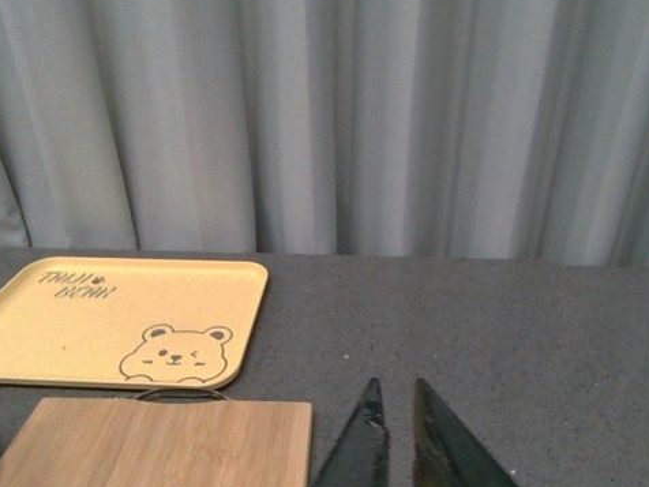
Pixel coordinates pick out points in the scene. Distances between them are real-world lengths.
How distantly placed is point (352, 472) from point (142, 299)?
0.607 metres

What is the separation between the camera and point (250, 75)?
26.11 inches

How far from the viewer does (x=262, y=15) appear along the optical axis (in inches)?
24.36

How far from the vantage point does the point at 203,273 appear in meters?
0.690

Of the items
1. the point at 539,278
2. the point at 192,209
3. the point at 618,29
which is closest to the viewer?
the point at 618,29

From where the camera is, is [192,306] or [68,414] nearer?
[68,414]

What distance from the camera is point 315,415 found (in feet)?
1.540

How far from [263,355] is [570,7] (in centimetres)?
49.9

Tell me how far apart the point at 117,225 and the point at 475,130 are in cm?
48.4

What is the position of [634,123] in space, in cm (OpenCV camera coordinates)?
(36.1, -14.0, 62.4)

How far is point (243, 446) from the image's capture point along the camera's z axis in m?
0.420

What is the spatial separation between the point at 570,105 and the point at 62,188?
64.3 cm

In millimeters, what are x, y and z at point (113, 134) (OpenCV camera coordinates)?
(-265, -137, 696)

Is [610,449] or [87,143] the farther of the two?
[87,143]

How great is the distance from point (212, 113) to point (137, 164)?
13.2cm

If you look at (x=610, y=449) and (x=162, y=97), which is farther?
(x=162, y=97)

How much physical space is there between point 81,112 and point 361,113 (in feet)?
1.097

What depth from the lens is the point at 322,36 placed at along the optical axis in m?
0.615

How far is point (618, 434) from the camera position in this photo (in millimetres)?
442

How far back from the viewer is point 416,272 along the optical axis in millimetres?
693

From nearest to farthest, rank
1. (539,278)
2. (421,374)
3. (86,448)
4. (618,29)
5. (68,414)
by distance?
1. (86,448)
2. (68,414)
3. (421,374)
4. (618,29)
5. (539,278)

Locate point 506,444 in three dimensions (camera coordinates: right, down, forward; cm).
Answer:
(15.0, 16.6, 43.6)

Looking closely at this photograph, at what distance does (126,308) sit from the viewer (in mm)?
620
